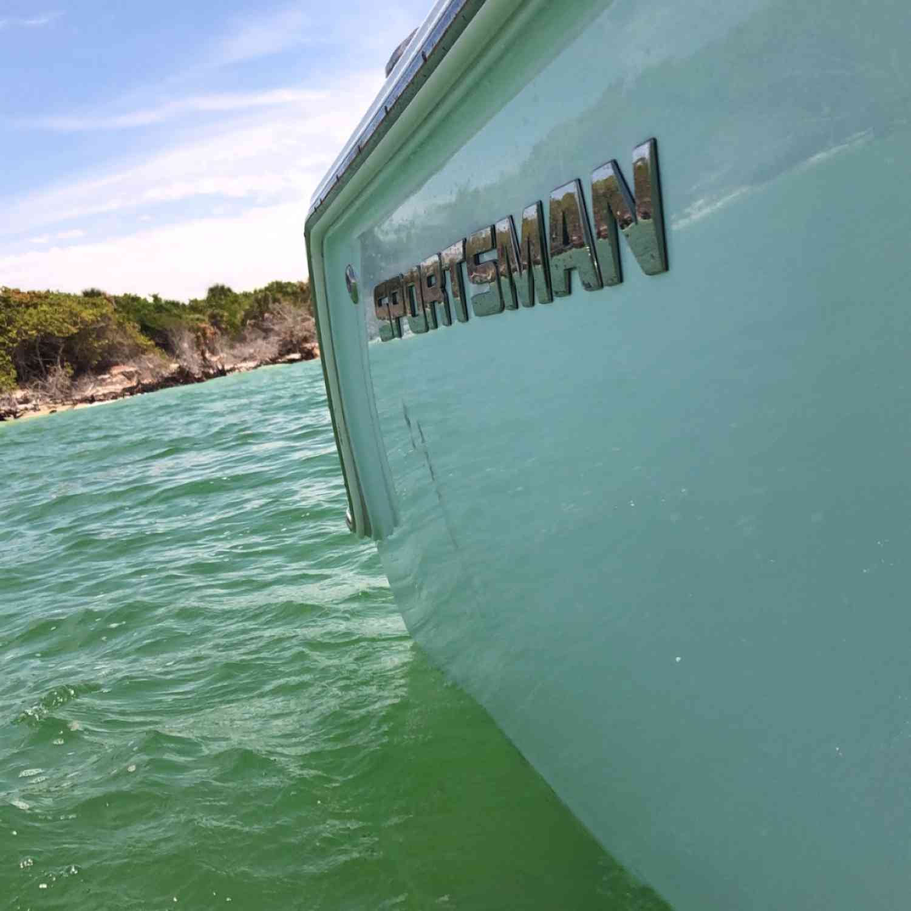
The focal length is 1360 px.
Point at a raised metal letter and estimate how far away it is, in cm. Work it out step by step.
Position in the image: (630, 214)
Edges: (620, 280), (637, 147)
Size in the image = √((637 − 620)² + (280 − 147)²) = 134 px
Physical size ≈ 12.0 cm
Distance = focal length × physical size / size in the image = 1360 × 12.0 / 134 = 121.8 cm
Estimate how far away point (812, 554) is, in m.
1.163
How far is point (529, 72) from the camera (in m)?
1.332
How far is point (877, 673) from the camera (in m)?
1.143
